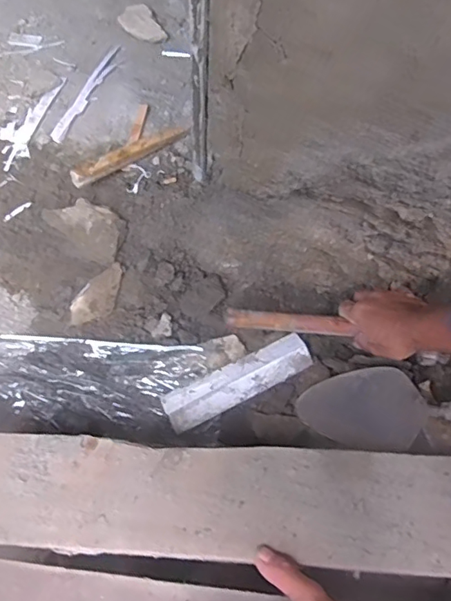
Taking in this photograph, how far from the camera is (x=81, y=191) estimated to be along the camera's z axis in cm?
81.4

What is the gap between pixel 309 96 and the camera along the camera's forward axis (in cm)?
49.6

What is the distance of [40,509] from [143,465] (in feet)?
0.380

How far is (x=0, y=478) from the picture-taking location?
0.564 meters

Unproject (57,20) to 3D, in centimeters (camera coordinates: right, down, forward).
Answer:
(-36.2, -60.1, 103.8)

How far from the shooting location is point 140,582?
0.537 meters

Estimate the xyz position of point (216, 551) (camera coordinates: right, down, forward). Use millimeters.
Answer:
(-10, 253, 533)

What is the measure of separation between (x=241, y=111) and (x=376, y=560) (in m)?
0.472

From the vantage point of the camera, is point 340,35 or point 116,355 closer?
point 340,35

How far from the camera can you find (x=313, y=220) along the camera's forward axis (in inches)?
27.34

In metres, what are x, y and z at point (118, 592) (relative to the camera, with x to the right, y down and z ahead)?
(-0.109, 0.293, 0.531)

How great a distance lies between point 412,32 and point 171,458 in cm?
48.1

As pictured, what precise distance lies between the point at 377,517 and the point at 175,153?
0.598m

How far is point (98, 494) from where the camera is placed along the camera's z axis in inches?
21.86

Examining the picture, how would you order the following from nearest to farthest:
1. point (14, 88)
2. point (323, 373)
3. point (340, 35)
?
point (340, 35)
point (323, 373)
point (14, 88)

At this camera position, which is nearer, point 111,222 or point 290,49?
point 290,49

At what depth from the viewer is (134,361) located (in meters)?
0.740

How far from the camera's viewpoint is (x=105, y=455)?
57.4 centimetres

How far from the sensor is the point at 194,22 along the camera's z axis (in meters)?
0.434

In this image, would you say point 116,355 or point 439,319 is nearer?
point 439,319

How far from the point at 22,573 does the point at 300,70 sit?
58.1cm

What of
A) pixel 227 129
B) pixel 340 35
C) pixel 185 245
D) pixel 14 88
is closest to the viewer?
pixel 340 35

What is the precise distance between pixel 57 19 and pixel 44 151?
40.2 centimetres
